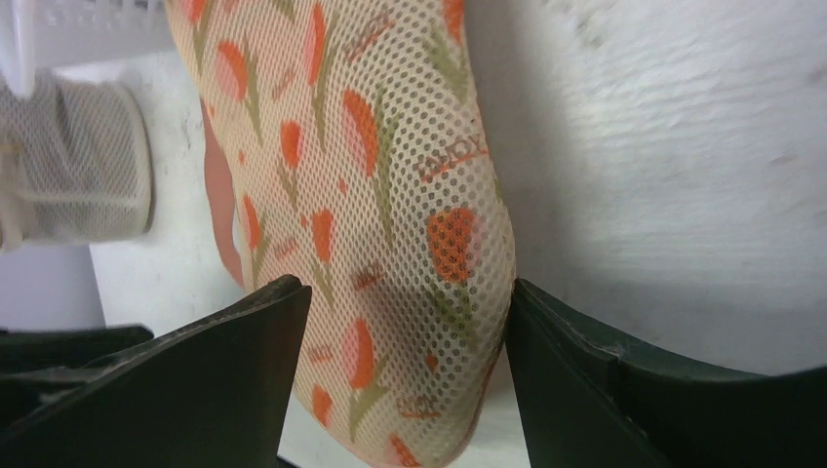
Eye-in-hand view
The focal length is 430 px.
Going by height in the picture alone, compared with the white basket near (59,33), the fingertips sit lower.
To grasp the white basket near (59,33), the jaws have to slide left.
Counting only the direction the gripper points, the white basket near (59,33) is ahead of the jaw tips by 132 mm.
